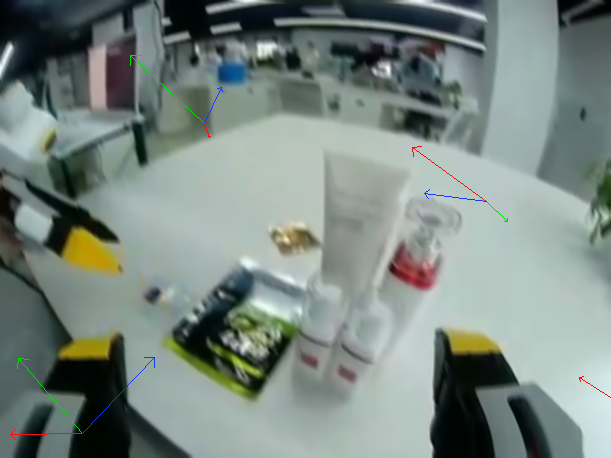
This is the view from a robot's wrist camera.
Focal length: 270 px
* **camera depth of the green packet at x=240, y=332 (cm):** 26.4
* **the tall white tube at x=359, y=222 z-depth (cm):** 19.1
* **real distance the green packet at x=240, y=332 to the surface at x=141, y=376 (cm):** 11.6
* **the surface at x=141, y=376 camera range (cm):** 20.2
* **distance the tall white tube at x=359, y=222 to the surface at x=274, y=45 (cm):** 495.7
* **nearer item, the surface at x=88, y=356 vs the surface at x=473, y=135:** surface at x=88, y=356
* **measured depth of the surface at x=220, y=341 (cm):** 25.3
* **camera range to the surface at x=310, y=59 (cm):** 400.1
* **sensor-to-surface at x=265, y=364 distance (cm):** 23.7
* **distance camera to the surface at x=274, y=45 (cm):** 396.7
